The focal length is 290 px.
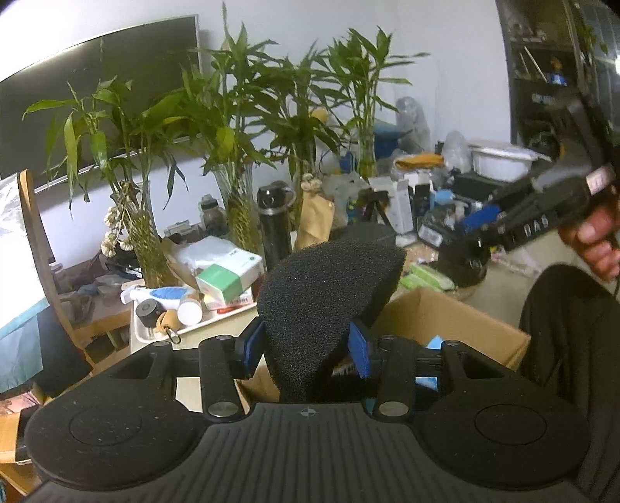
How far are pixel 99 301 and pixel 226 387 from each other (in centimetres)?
105.6

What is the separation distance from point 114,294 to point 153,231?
0.34 meters

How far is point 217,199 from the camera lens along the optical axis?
1.16 m

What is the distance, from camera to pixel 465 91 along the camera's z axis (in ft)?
3.67

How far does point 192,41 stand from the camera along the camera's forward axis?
834mm

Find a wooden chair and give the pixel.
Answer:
(35, 240)

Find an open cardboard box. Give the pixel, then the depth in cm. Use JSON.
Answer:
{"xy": [445, 321], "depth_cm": 32.6}

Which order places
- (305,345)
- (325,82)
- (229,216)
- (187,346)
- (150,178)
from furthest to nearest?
(150,178)
(325,82)
(229,216)
(187,346)
(305,345)

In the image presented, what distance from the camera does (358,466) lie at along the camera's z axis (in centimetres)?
4.3

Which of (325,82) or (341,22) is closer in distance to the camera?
(325,82)

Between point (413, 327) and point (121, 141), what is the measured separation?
25.87 inches

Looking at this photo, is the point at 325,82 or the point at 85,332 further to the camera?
the point at 325,82

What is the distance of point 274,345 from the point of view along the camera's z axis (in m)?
0.13

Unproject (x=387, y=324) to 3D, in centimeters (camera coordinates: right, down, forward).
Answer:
(9.7, 8.1, 33.1)

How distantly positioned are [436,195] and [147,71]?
3.701 feet

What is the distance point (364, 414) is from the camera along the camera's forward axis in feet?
0.19

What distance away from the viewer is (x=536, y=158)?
2.065ft

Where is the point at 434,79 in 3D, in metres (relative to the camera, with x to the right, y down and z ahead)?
(0.694, -0.972, 1.225)

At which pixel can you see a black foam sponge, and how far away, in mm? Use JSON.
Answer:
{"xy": [329, 286], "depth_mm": 155}

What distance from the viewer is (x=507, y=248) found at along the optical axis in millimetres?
178
